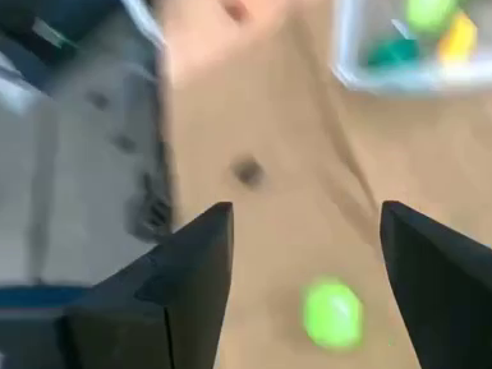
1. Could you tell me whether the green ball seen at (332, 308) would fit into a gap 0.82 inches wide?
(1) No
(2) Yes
1
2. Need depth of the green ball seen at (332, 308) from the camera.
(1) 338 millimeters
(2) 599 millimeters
1
